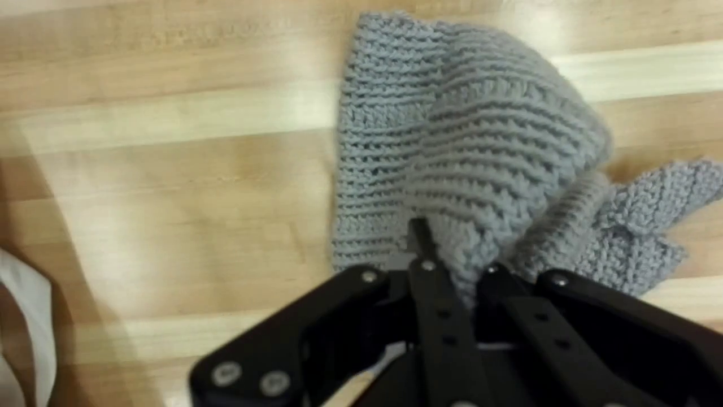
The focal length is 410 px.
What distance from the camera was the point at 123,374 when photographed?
0.860 feet

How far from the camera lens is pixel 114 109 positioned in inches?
9.48

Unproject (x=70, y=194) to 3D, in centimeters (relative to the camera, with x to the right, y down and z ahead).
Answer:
(-17.4, -0.5, 24.8)

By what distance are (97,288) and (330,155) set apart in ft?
0.545

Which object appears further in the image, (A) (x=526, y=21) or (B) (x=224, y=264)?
(B) (x=224, y=264)

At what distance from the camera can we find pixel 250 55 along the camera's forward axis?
0.235 metres

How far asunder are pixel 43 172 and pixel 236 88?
0.418ft

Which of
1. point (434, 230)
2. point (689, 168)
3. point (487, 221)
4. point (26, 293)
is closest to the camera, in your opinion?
point (487, 221)

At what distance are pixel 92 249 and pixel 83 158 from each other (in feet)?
0.180

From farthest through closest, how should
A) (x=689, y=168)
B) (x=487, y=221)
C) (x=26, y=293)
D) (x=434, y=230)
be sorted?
(x=26, y=293) → (x=689, y=168) → (x=434, y=230) → (x=487, y=221)

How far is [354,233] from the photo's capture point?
0.235 meters

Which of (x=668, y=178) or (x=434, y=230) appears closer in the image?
(x=434, y=230)

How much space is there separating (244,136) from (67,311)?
0.157 m

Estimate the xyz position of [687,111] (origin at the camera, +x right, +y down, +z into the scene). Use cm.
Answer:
(18.4, -5.2, 23.4)

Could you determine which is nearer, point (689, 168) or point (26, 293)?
point (689, 168)

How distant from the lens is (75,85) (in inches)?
9.43

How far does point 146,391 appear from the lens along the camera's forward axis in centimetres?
26.3

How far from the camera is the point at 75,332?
259 mm

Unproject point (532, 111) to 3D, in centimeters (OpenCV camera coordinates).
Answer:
(5.9, -3.2, 14.3)

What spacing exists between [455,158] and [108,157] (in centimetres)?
20.5

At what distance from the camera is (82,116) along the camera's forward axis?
242 mm

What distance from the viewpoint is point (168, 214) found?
24.8 cm

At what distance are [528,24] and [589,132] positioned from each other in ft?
0.399
